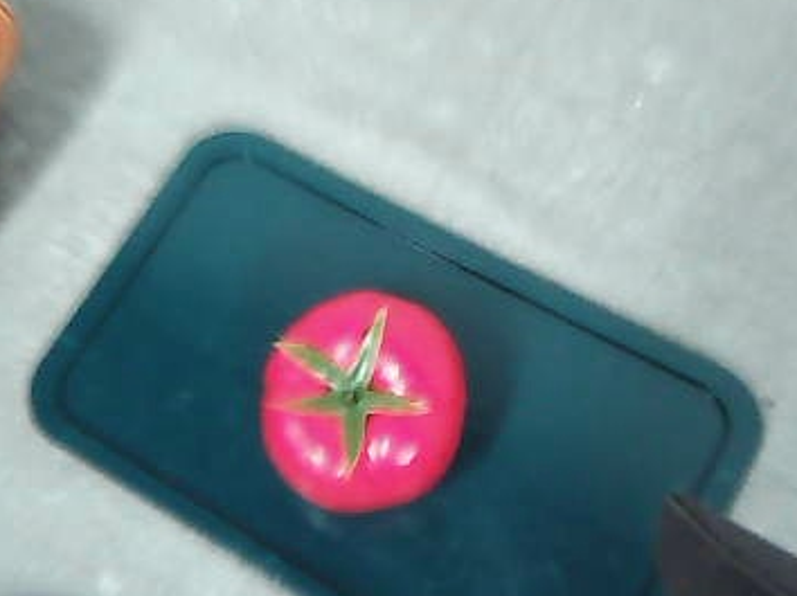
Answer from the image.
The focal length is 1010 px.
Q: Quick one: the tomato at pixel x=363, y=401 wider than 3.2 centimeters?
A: yes
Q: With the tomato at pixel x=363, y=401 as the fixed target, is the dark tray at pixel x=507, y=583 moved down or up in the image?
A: up
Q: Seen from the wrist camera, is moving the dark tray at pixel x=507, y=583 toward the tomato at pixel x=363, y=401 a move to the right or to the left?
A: left
